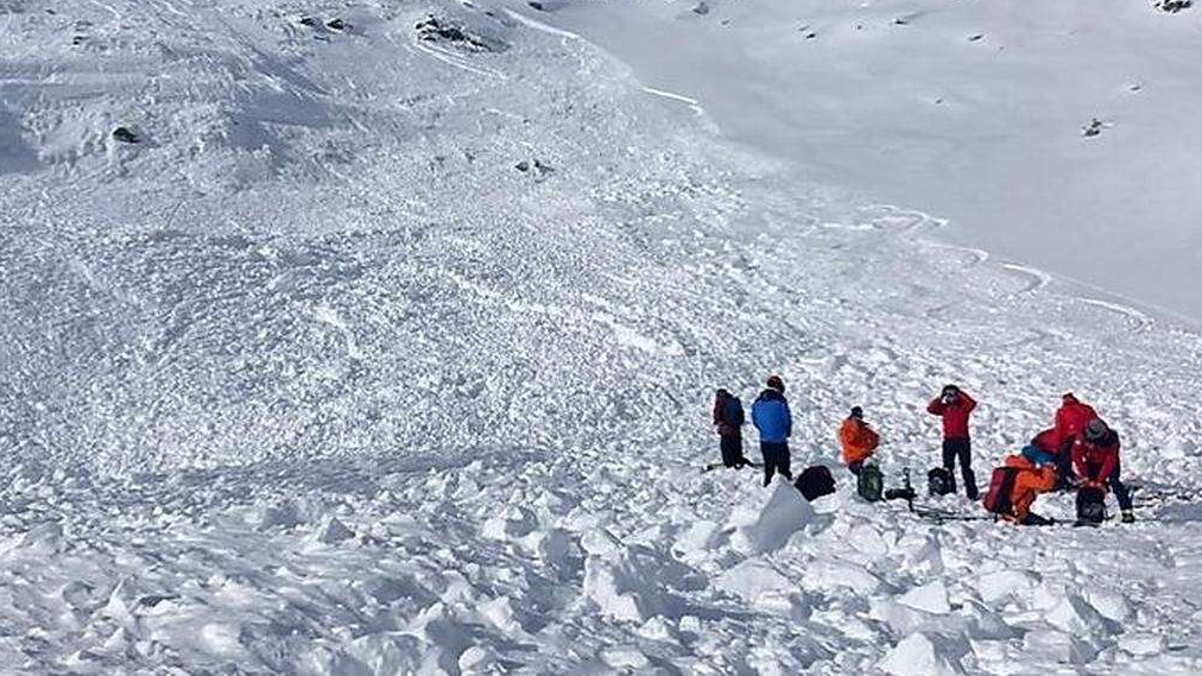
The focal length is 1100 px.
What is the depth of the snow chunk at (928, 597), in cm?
736.3
